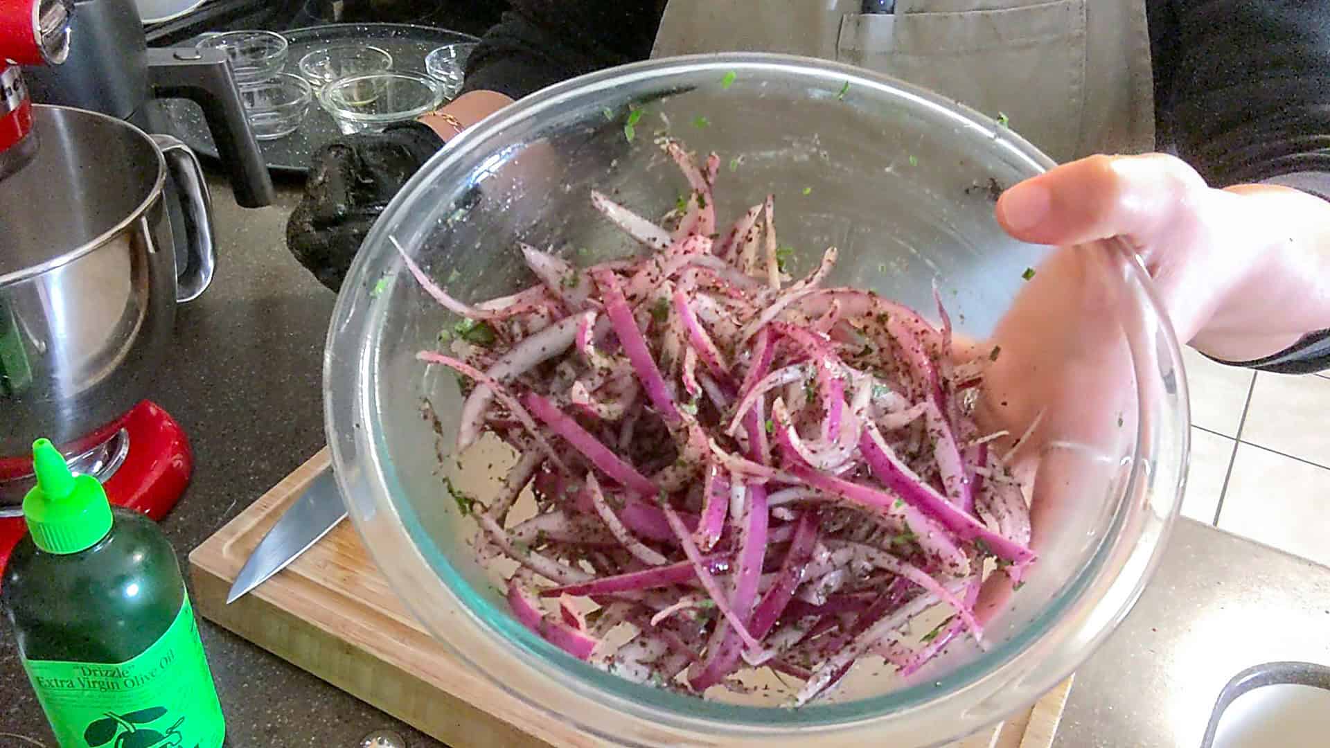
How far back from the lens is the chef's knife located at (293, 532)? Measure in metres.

approx. 0.683m

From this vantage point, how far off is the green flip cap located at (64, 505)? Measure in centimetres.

approx. 53.6cm

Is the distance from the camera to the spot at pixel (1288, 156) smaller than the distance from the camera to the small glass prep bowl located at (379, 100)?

yes

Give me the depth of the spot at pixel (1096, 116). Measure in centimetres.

approx. 84.5cm

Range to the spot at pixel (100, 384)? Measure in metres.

approx. 0.668m

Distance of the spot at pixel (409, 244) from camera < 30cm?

no

